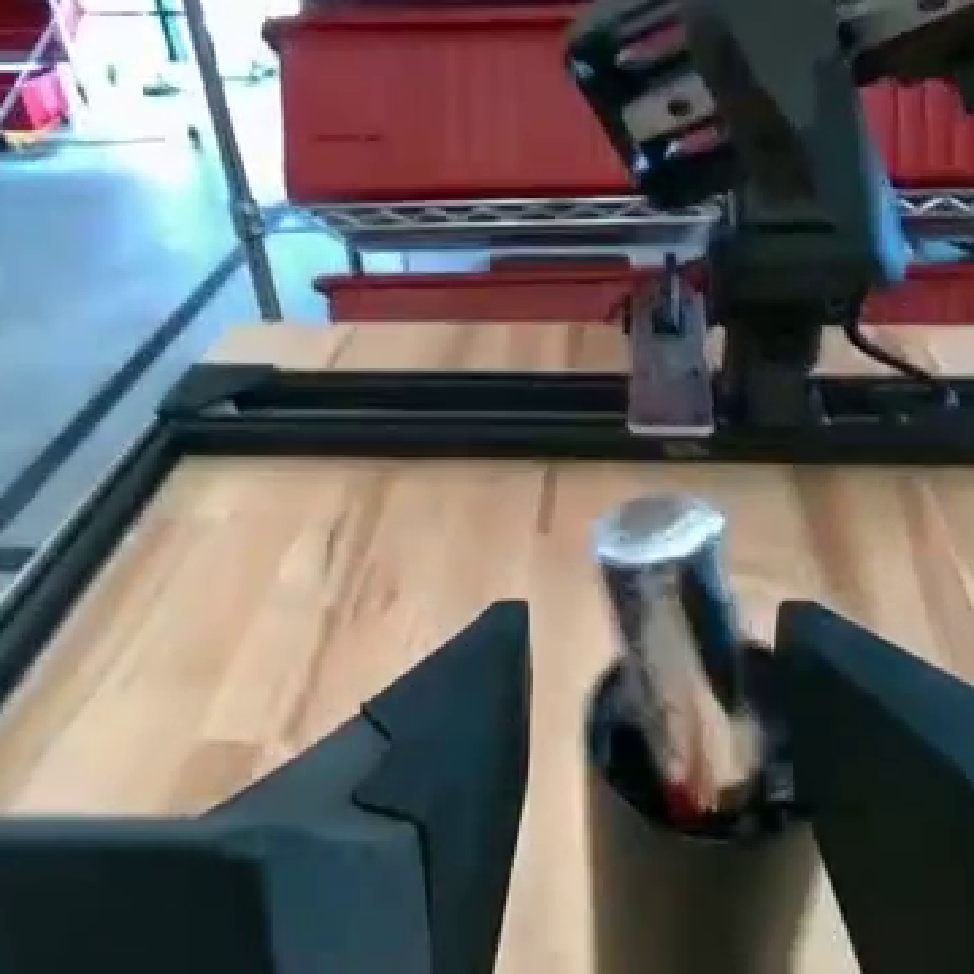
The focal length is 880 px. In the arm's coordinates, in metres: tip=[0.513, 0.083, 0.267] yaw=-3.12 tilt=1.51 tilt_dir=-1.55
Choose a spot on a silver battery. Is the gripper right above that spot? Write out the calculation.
Silver battery: at (664, 610)
Going straight down, the gripper lands at: (664, 668)
Offset right in the picture ≈ 0.000 m
Offset up in the picture ≈ -0.006 m, ignoring height (the point only appears above the landing spot because of the viewpoint)
Picture right, in the arm's axes = (cos(yaw), sin(yaw)) = (cos(-3.12), sin(-3.12)) = (-1.000, -0.022)
Picture up, in the arm's axes = (-sin(yaw), cos(yaw)) = (0.022, -1.000)
Move = offset right * picture right + offset up * picture up = 0.000 * (-1.000, -0.022) + (-0.006) * (0.022, -1.000) = (0.000, 0.006) m
Goal = tip + move = (0.513, 0.083) + (0.000, 0.006) = (0.513, 0.089) m
Length of the move = sqrt(0.000^2 + 0.006^2) = 0.006 m
Lined up (within 0.02 m)? 0.006 < 0.02, so yes
